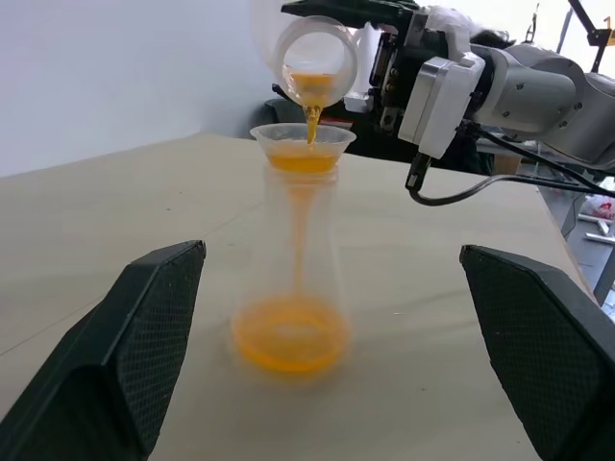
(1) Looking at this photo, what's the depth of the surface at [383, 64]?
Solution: That's 233 mm.
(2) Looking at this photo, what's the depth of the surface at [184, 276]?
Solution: That's 85 mm.
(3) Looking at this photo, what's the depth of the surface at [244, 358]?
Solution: That's 263 mm.
